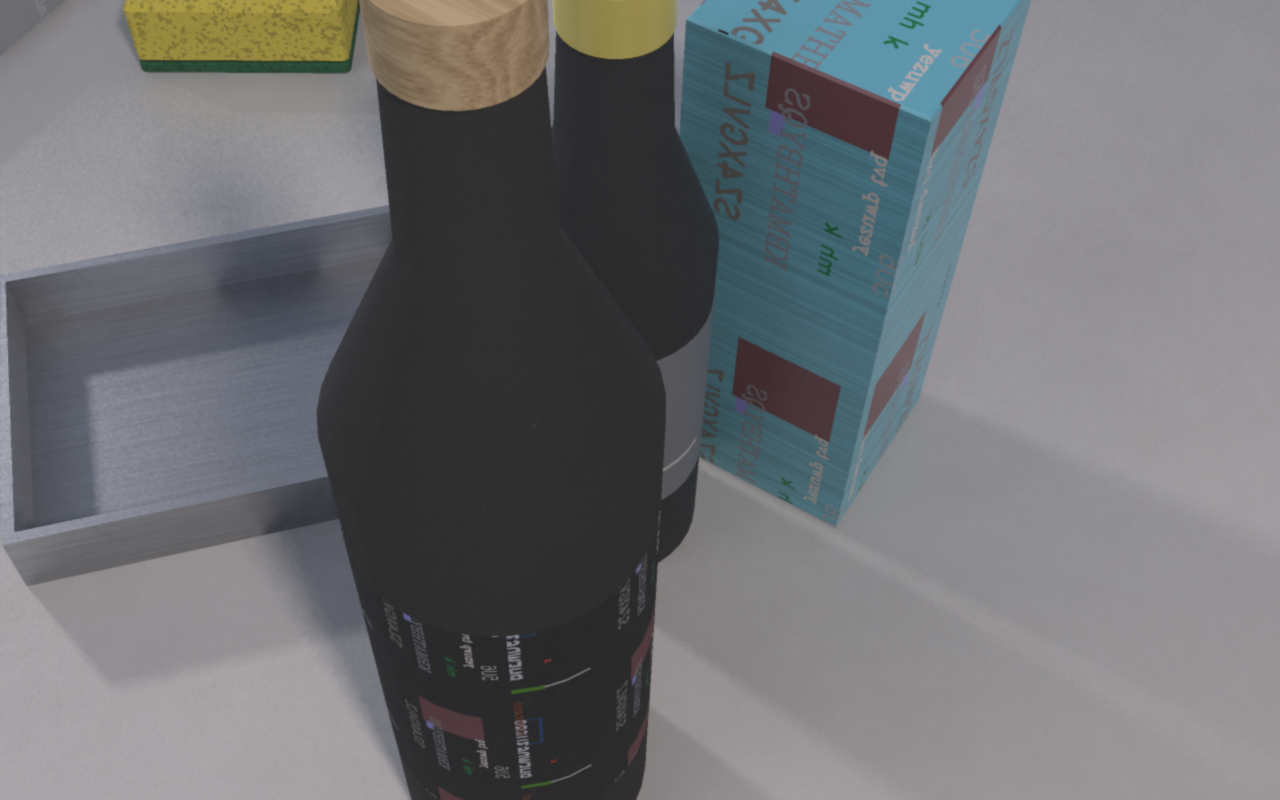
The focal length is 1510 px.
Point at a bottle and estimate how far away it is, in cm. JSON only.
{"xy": [494, 434], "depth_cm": 29.2}
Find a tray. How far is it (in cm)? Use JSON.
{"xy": [173, 392], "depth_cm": 55.7}
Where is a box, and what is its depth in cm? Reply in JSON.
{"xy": [834, 218], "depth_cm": 42.1}
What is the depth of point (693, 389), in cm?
45.5
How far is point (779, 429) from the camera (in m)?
0.507
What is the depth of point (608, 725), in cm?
39.6
